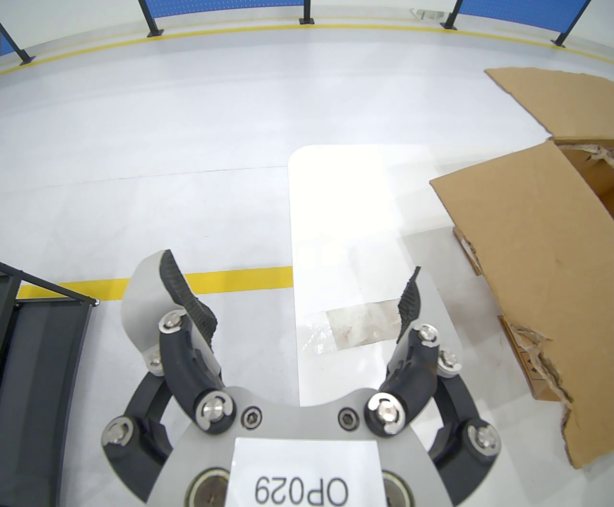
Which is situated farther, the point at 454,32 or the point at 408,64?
the point at 454,32

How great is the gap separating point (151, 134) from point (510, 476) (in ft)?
6.234

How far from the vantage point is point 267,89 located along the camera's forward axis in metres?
1.572

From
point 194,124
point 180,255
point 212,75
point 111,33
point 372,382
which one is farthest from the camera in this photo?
point 111,33

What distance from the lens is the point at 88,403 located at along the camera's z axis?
78.2cm

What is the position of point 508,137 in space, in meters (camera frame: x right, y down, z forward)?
(1.409, -0.822, 1.428)

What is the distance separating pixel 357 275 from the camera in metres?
0.302

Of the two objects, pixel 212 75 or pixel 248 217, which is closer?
pixel 248 217

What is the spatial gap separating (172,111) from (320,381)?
1.857 metres

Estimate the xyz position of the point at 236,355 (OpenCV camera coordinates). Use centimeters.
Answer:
(-23.4, 35.8, 86.1)

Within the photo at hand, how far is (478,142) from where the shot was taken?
1394mm

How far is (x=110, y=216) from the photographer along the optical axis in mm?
1109

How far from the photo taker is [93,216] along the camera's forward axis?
110.9 cm

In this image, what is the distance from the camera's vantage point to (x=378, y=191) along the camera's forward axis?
0.362 metres

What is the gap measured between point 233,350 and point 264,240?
482mm

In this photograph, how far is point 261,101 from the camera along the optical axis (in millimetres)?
1508

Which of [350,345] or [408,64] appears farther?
[408,64]

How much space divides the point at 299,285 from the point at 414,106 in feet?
5.964

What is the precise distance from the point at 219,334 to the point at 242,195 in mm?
684

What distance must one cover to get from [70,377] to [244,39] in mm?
2648

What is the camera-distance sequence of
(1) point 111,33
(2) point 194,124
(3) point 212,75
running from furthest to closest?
1. (1) point 111,33
2. (3) point 212,75
3. (2) point 194,124

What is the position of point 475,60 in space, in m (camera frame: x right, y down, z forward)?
(1.580, -1.783, 1.862)

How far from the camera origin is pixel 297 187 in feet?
1.175
